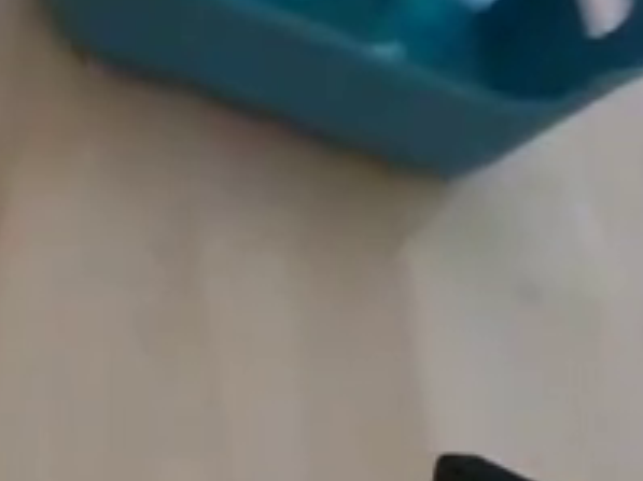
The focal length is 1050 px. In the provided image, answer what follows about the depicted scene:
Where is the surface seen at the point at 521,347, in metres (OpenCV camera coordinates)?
(0.065, 0.037, 0.375)

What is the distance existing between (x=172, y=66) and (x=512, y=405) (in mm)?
155

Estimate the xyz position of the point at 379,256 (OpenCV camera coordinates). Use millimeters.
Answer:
(17, 6, 363)

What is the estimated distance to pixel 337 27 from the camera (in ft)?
1.319

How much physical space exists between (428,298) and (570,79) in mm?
92

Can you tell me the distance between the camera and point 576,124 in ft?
1.525

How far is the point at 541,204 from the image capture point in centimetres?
42.3

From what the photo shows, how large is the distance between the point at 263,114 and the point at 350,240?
5.2cm

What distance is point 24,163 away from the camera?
1.000 ft

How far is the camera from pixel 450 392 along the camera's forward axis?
13.66 inches

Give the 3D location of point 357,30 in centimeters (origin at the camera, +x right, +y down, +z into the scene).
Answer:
(1.0, -7.8, 40.8)

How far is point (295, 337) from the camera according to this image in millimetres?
325

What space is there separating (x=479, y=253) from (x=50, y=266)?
6.45 inches

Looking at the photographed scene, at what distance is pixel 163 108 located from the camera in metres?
0.347

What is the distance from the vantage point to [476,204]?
1.325 feet

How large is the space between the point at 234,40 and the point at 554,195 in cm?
16.0

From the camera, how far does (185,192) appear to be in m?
0.333
